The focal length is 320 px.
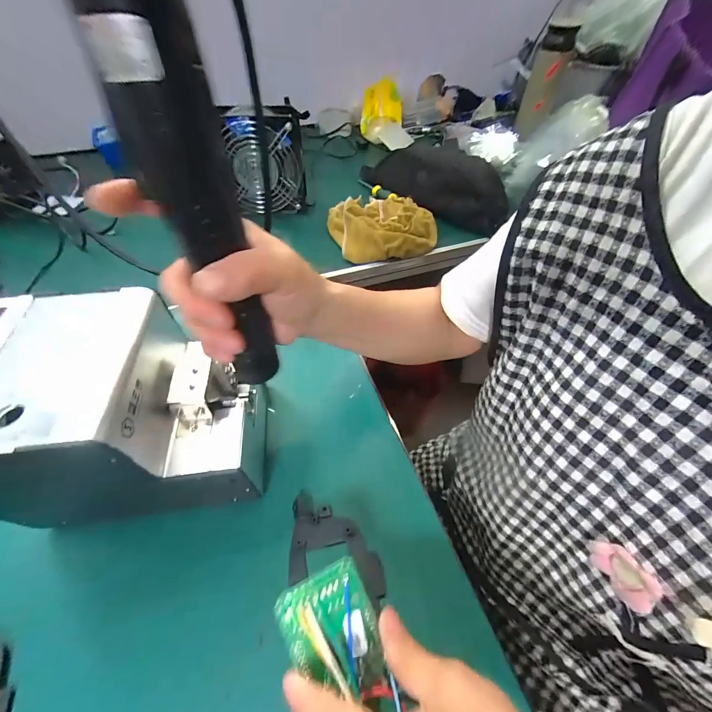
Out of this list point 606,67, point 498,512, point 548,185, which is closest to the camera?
point 548,185

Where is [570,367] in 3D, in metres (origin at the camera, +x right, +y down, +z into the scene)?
(0.146, 0.008, 0.221)

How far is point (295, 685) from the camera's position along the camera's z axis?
0.172 m

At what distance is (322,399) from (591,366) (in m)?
0.237

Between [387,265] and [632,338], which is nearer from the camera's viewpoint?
[632,338]

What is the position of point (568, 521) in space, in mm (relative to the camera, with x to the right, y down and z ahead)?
(155, 121, 236)

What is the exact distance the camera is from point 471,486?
1.095 ft

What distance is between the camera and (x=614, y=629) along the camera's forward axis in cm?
22.0

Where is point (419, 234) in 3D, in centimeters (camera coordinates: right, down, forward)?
(10.0, -19.0, 50.8)

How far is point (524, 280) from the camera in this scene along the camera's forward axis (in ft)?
0.787

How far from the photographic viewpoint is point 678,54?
551mm

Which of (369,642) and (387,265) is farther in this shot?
(387,265)

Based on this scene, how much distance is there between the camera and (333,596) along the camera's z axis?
0.629 feet

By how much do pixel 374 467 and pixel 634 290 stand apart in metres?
0.245

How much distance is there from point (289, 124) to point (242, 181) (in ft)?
0.392

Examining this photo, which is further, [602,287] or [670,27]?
[670,27]

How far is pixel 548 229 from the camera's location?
0.219 m

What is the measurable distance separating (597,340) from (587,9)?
35.83 inches

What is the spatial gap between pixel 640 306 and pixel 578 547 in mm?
175

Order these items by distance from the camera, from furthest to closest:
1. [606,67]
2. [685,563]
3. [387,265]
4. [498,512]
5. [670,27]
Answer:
[606,67] > [670,27] > [387,265] > [498,512] > [685,563]

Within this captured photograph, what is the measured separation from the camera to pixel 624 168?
0.615ft

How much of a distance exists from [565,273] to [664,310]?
58mm

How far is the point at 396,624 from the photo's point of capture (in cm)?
18.8
